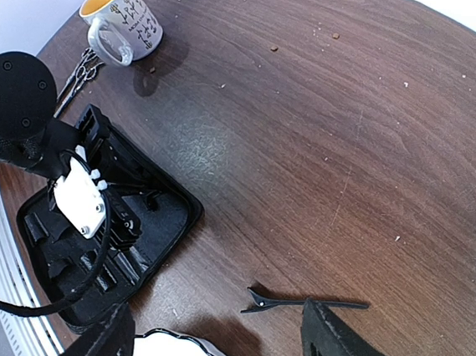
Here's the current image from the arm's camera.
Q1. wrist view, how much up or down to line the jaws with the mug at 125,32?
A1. 12 centimeters up

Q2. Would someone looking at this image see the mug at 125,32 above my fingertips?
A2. yes

